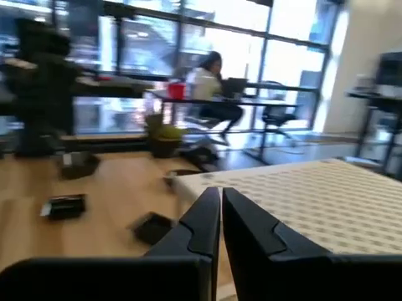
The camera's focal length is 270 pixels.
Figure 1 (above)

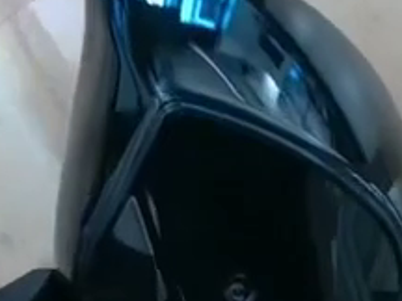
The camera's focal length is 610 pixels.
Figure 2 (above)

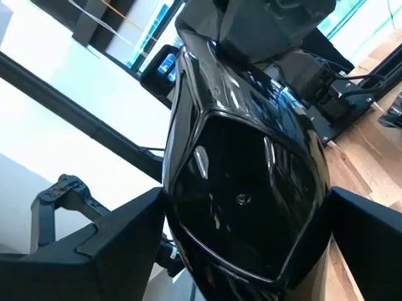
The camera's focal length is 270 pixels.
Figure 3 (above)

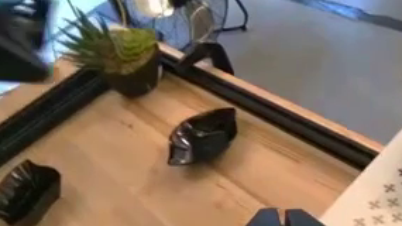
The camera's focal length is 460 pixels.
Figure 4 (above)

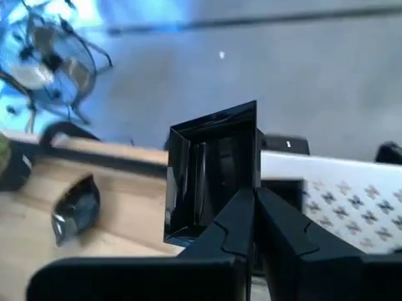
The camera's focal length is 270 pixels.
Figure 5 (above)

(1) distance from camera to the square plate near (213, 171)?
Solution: 0.14 metres
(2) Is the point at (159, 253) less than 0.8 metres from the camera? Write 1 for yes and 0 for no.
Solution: 1
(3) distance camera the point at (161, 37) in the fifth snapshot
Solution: 2.10 metres
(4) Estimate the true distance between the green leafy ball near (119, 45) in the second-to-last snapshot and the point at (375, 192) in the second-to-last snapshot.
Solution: 0.50 metres
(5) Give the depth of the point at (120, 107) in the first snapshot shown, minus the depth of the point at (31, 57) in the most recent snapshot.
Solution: 1.40 metres
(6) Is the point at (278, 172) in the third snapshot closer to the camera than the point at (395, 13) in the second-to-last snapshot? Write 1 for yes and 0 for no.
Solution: 1
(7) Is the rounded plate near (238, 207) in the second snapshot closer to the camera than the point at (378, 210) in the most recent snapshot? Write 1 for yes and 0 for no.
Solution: 1
